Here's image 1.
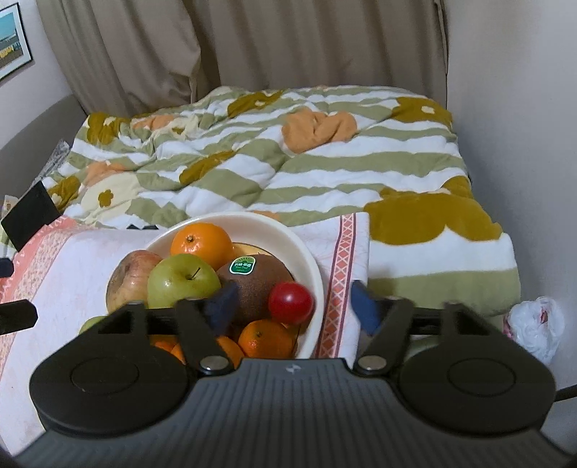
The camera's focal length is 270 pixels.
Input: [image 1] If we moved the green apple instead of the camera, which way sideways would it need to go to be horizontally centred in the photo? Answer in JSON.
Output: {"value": "right"}
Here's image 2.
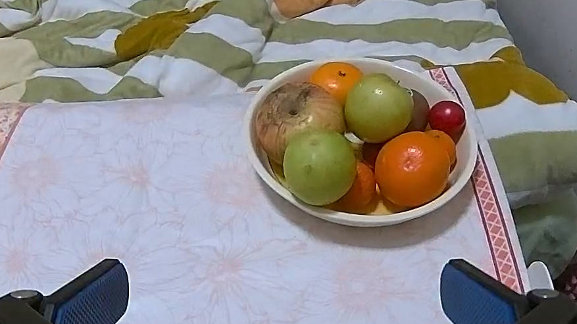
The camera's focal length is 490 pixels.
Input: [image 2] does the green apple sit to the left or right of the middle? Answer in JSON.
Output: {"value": "right"}
